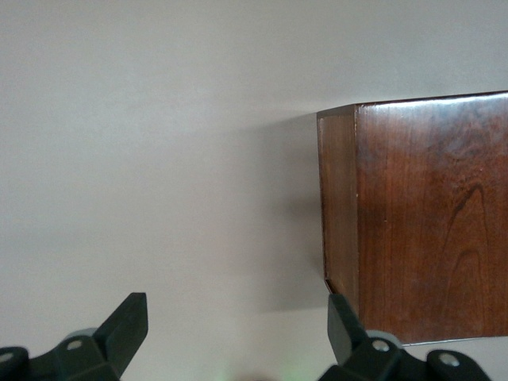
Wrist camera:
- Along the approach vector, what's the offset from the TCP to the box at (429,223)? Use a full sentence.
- For the fingertips to be even with the box at (429,223), the arm must advance 24.0 cm.
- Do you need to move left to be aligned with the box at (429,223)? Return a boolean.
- false
